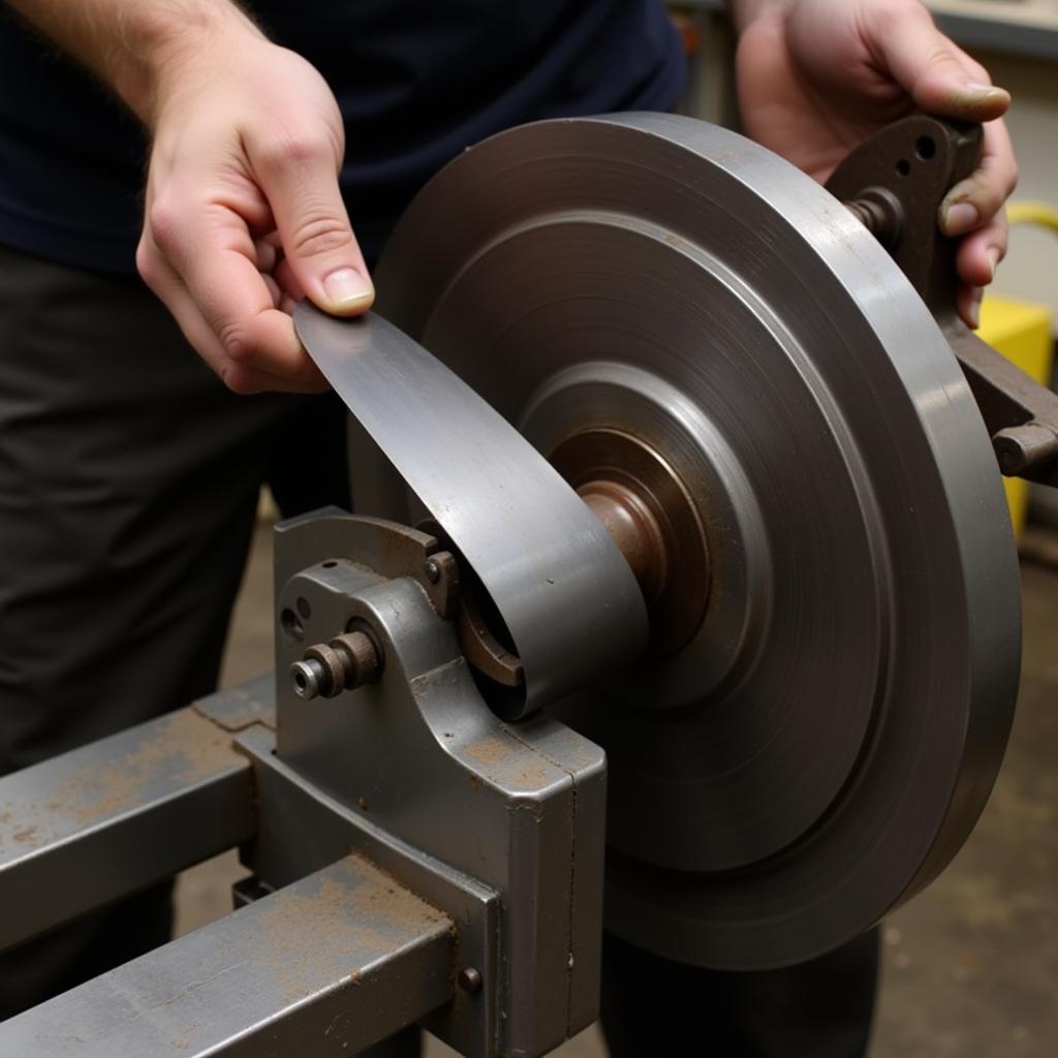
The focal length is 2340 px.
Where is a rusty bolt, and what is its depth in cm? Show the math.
Position in the image: (337, 666)
Endpoints: (291, 684), (378, 650)
Size in the image = √((378 - 291)² + (684 - 650)²) = 93 px
Actual size ≈ 2.9 cm
Distance = focal length × actual size / size in the image = 2340 × 2.9 / 93 = 73.0 cm
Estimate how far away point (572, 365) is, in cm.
81.9
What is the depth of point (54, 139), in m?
0.929
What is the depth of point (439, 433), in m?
0.737
